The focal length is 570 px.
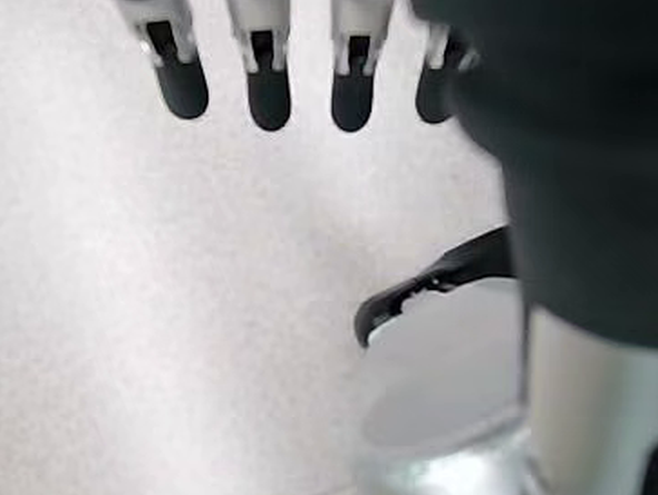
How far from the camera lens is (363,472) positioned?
16.1cm

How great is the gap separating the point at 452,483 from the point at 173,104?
131mm

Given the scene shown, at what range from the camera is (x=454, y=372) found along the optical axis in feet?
0.62

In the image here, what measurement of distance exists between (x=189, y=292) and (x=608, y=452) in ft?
1.55

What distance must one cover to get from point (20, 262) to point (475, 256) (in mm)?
413

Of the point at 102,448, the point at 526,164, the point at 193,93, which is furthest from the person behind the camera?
the point at 102,448

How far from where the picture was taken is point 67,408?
51.4 centimetres

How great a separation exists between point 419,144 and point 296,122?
0.372 feet

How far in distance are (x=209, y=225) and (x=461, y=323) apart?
0.34 metres

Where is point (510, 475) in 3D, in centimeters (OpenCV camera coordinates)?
(4.6, 5.7, 13.7)

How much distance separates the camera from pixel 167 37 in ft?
0.48

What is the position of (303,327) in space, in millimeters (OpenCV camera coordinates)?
(-23, 72, 508)

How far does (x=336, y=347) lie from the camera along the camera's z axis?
50.3cm

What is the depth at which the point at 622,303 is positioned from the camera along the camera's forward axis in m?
0.06

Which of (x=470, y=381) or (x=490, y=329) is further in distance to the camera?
(x=490, y=329)

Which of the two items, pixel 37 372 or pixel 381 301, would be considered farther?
pixel 37 372

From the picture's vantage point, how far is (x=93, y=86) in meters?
0.55

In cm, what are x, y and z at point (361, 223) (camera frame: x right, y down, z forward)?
(2.9, -2.1, 51.5)

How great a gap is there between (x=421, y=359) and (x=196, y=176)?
1.222ft

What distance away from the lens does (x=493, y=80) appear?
63 mm

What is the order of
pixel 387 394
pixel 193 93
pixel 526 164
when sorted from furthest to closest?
pixel 387 394
pixel 193 93
pixel 526 164

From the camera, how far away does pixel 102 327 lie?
1.711 ft

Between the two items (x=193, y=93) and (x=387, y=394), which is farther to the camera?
(x=387, y=394)
